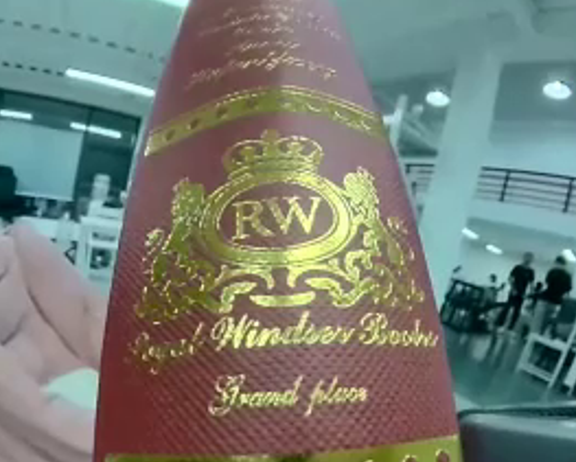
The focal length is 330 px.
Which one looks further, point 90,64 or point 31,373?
point 90,64

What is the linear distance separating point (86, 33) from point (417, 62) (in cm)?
321.3

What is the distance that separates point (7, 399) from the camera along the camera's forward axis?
0.33 meters

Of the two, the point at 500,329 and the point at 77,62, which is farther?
the point at 500,329

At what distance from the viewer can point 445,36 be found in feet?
7.15

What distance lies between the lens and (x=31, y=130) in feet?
13.67

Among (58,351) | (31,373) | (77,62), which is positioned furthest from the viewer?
(77,62)

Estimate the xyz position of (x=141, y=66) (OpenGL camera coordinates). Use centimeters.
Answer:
(-173.3, 208.9, -385.1)

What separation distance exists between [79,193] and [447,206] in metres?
4.85

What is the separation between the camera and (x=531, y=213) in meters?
5.56

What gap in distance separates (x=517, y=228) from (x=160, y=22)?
6.23 meters

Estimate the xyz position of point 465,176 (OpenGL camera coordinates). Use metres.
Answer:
(1.078, 0.372, -1.967)

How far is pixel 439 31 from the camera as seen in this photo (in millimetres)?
2173

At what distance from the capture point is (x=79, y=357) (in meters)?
0.72

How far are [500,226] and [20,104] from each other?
8.03 metres

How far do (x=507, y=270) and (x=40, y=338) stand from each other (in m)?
6.28

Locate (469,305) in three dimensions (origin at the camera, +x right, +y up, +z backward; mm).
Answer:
(2867, -1048, -4769)

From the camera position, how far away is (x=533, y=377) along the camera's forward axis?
2.79 meters

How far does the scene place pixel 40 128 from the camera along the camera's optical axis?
4.23 meters

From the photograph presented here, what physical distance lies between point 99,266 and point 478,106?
382.8cm

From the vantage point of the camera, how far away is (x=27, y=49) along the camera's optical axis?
3.33 meters

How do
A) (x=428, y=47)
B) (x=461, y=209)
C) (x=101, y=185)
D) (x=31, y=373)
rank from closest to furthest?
1. (x=31, y=373)
2. (x=461, y=209)
3. (x=428, y=47)
4. (x=101, y=185)

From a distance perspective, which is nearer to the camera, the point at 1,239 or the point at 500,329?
the point at 1,239
